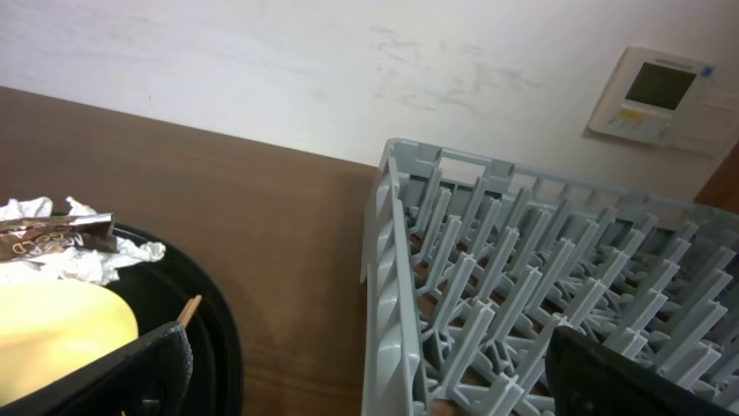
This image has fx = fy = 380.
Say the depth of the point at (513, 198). 48.8 cm
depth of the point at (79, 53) 55.7 cm
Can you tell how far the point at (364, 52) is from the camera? 54.1 cm
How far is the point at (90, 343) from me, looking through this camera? 23.5 cm
